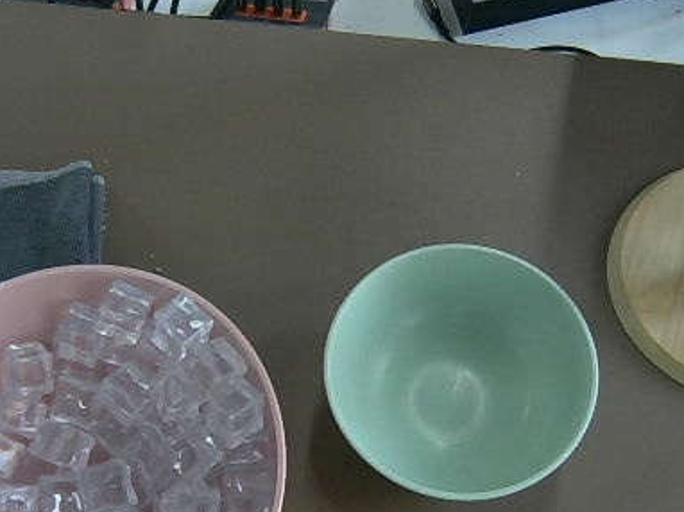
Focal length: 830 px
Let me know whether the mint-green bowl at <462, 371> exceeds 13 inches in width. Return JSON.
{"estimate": false}
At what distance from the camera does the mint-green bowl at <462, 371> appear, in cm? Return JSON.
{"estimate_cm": 45.6}
